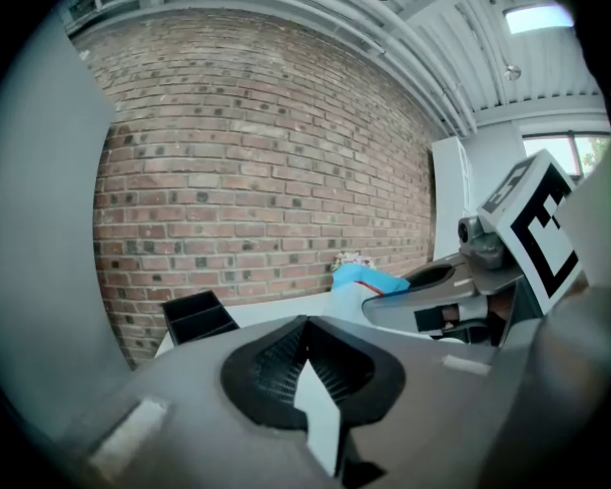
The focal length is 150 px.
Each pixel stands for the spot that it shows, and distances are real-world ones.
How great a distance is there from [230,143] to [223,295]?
22.41 inches

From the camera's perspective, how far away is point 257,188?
1.739 feet

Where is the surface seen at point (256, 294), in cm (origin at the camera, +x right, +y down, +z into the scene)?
(-19.4, 19.9, 57.5)

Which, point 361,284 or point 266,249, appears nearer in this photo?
point 361,284

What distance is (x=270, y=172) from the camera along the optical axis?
1.784ft

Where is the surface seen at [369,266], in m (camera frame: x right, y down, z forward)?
(0.271, 0.092, 0.616)

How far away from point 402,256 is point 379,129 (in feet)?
2.85

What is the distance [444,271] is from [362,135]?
89.8 centimetres

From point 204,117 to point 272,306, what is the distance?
77.1 cm

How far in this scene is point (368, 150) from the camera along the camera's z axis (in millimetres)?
742

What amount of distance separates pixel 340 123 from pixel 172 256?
0.95 metres

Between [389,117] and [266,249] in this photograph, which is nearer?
[266,249]

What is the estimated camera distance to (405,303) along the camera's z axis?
0.319 feet

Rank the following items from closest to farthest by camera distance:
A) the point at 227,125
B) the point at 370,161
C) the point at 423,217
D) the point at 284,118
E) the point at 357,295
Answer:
the point at 357,295
the point at 227,125
the point at 284,118
the point at 370,161
the point at 423,217

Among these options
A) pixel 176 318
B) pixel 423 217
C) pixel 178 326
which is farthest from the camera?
pixel 423 217

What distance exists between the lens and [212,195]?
46.6 cm

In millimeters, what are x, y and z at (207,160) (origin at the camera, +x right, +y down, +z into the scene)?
(-345, -296, 439)

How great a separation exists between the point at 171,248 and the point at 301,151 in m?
0.63

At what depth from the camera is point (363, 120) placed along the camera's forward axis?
70.9cm

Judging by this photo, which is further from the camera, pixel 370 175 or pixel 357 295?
pixel 370 175

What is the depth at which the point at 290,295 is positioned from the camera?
2.099 feet

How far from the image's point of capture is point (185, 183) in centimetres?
41.9

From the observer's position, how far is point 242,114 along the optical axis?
45.9cm
